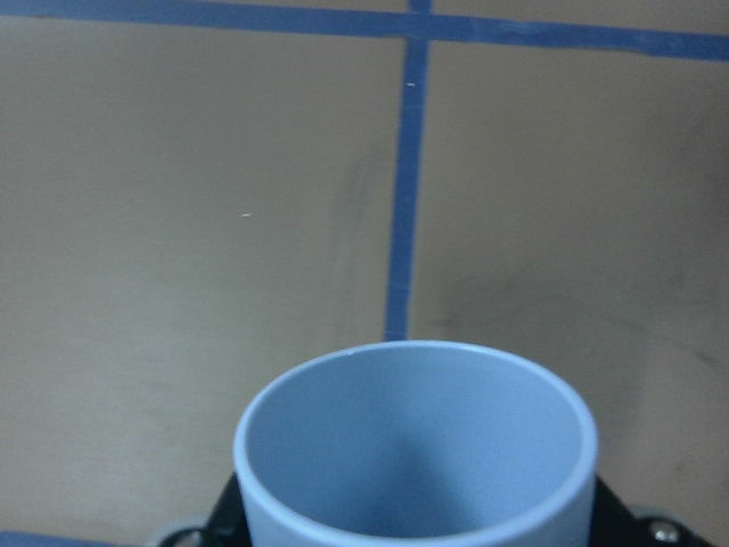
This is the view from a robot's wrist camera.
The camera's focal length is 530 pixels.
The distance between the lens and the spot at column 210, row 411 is 9 in.
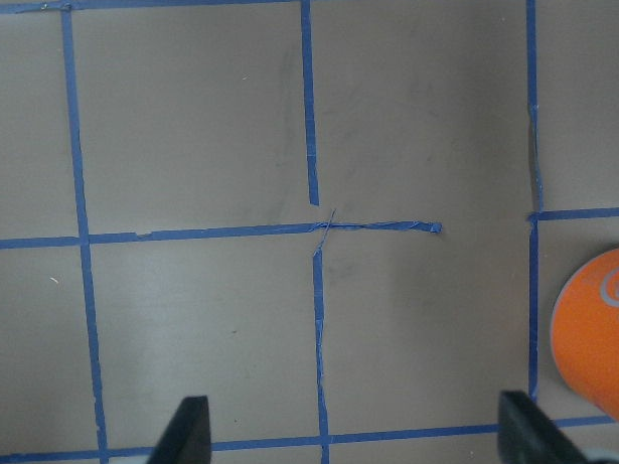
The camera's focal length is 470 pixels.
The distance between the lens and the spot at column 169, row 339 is 20 in.
